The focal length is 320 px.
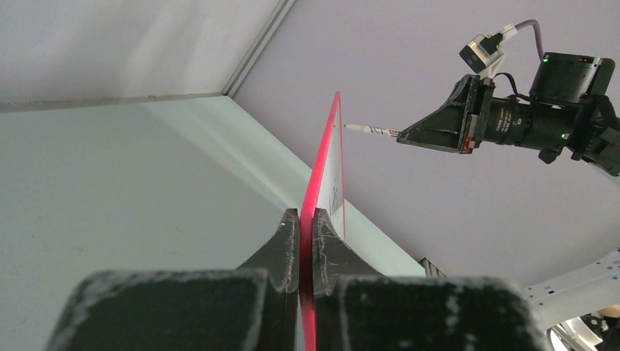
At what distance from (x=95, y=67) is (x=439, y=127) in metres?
0.509

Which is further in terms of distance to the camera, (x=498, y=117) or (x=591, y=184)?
(x=591, y=184)

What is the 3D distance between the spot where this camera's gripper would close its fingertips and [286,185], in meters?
0.542

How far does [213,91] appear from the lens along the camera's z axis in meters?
0.835

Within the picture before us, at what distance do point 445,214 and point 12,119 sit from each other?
2.851 ft

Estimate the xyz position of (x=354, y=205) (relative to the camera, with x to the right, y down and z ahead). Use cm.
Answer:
(11.8, 8.5, 89.0)

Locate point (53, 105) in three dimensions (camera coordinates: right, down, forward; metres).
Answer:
(-0.368, -0.100, 0.443)

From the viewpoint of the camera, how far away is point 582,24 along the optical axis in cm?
66.4

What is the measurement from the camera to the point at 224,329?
0.031 m

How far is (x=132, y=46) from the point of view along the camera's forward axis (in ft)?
1.638

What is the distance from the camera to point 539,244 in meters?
0.794

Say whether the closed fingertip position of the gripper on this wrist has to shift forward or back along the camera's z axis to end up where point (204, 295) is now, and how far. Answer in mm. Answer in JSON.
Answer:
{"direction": "back", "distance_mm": 116}

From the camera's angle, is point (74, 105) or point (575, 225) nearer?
point (74, 105)

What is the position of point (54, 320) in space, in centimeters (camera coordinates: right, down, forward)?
(-21.2, 11.9, 25.6)

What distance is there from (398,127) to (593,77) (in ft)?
1.462

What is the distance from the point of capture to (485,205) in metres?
0.806

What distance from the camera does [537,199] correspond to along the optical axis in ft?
2.527

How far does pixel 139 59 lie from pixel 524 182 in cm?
87.7

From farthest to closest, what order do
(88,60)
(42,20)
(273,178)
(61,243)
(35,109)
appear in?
1. (273,178)
2. (88,60)
3. (35,109)
4. (42,20)
5. (61,243)

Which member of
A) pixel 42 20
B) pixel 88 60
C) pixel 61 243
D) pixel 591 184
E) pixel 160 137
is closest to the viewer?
pixel 61 243

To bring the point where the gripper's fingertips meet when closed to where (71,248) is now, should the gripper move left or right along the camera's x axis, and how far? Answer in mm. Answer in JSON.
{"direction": "left", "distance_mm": 235}

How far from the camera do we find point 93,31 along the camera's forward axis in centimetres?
42.5

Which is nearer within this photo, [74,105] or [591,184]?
[74,105]

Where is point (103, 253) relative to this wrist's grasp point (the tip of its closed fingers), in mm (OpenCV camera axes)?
(-214, 61, 173)

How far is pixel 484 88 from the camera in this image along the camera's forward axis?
39.7 centimetres

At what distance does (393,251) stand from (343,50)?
526 mm

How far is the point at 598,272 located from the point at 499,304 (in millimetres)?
650
